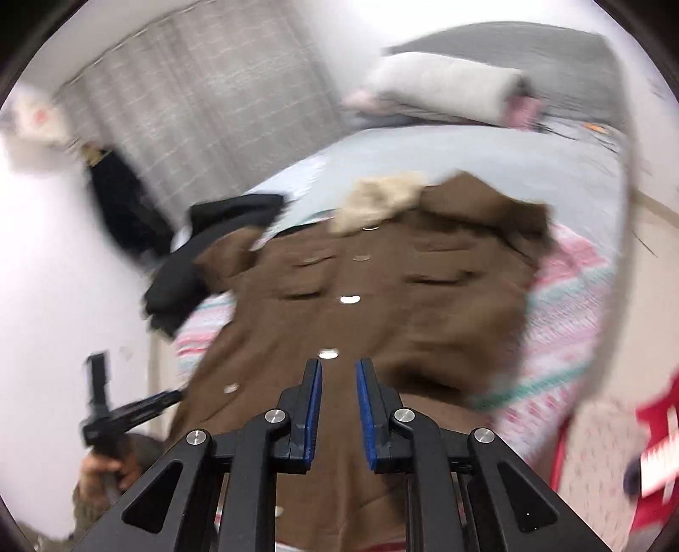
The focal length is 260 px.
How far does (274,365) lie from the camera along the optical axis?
1.212 feet

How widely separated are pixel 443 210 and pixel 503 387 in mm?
302

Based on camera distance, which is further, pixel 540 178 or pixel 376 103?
pixel 376 103

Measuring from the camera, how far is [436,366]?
269 mm

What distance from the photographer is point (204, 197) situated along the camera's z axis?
2028mm

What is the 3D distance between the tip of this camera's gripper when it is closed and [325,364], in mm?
217

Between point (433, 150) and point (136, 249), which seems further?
point (136, 249)

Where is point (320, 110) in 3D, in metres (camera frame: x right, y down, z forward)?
(-0.211, -1.856, 2.147)

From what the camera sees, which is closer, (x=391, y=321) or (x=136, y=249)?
(x=391, y=321)

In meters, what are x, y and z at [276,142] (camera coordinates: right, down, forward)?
(-0.613, -1.446, 2.124)

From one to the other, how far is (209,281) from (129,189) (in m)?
1.886

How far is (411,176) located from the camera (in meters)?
0.569

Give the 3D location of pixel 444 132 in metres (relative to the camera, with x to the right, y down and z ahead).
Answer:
(0.499, -0.790, 1.016)

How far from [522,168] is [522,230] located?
40.4cm

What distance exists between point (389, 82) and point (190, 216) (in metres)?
1.252

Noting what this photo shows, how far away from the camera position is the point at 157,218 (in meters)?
1.801

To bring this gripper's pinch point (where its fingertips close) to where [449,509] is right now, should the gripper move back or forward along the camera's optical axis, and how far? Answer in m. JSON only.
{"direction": "back", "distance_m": 0.086}

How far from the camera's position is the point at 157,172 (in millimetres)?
1692

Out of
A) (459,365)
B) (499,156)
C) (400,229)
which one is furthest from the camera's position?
(499,156)

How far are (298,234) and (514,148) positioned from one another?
84.1 cm

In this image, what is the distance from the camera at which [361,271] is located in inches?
17.61

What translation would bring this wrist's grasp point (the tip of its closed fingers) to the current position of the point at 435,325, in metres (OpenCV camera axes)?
(0.113, -0.001, 0.175)

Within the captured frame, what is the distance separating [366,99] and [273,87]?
46.44 inches

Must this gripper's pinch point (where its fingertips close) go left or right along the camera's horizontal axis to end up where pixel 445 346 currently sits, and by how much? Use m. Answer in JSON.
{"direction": "right", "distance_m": 0.115}

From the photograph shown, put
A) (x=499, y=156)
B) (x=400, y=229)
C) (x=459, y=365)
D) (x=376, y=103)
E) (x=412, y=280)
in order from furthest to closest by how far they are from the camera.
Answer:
1. (x=376, y=103)
2. (x=499, y=156)
3. (x=400, y=229)
4. (x=412, y=280)
5. (x=459, y=365)

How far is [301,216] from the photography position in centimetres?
78.3

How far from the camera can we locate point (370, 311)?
37.3 cm
